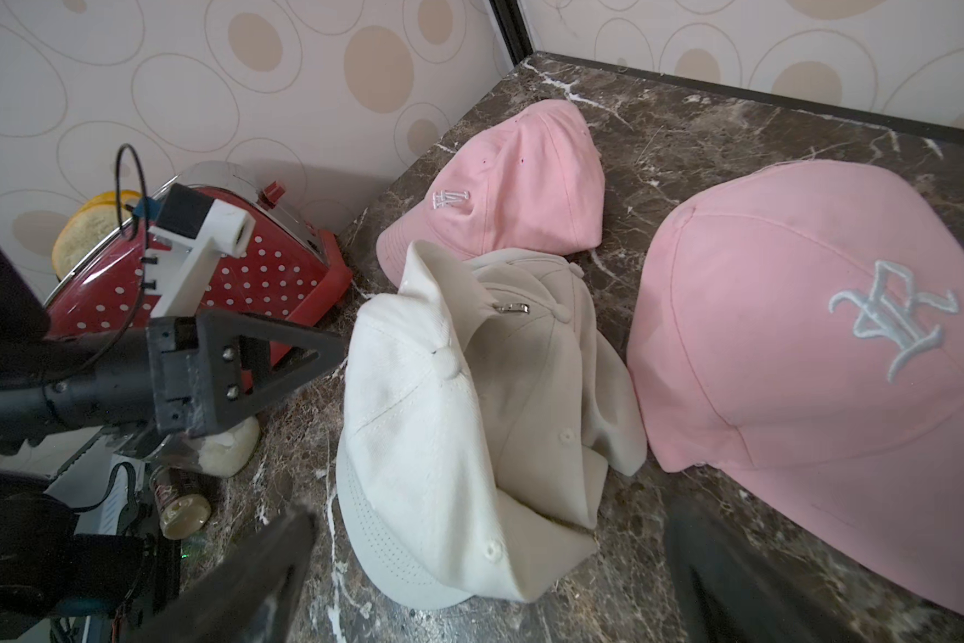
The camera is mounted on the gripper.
> If you had to point to where the small bottle at <182, 504> is, would you point right or left of centre?
(A) right
(B) left
B
> If image x increased to the left instead, would the x of the small bottle at <182, 504> minus the x of the pink cap at <519, 191> be positive or negative?
(A) negative
(B) positive
B
